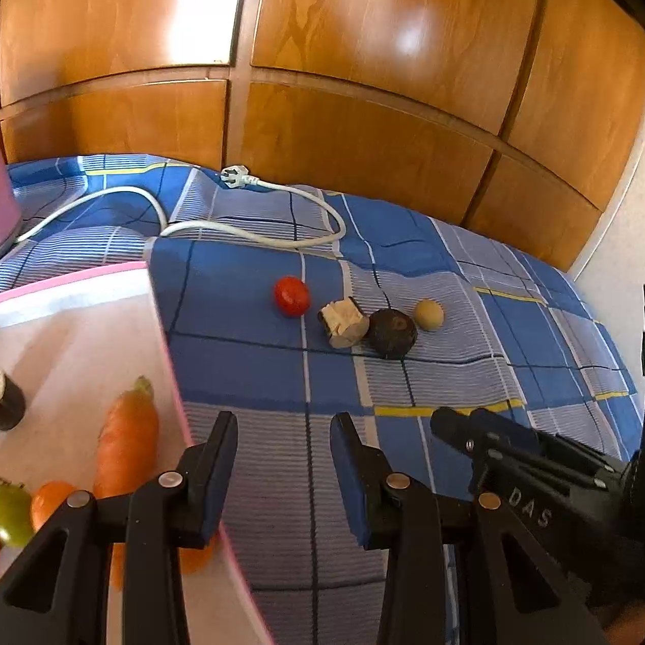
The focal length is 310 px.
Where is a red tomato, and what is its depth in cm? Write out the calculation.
Location: (291, 294)
Edge pixels: (282, 277), (301, 315)
Apparent size = sqrt((301 - 282)**2 + (315 - 277)**2) = 42 px
Physical size ~ 3.2 cm
Distance = focal length * physical size / apparent size = 310 * 3.2 / 42 = 23.6 cm
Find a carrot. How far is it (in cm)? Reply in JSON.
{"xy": [127, 441], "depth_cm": 12.8}
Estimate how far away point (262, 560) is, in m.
0.125
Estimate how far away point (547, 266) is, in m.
0.425
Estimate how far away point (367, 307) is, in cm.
25.7
